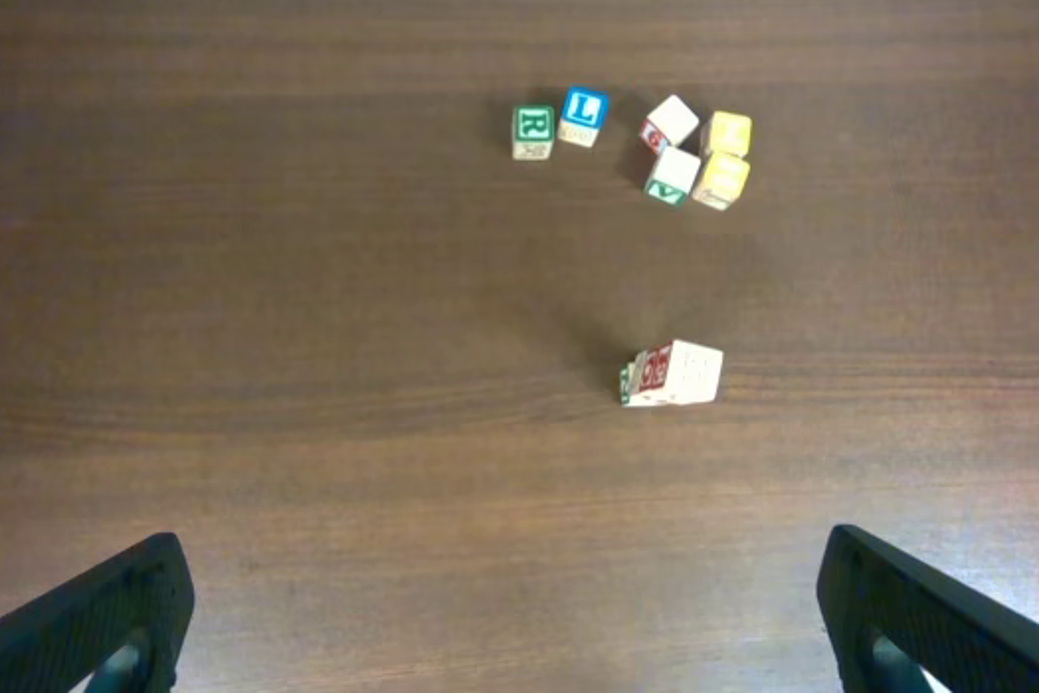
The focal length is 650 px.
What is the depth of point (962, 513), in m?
0.49
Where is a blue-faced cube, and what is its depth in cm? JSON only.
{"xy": [584, 105], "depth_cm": 49.7}
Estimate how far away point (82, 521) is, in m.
0.45
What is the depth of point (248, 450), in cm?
46.8
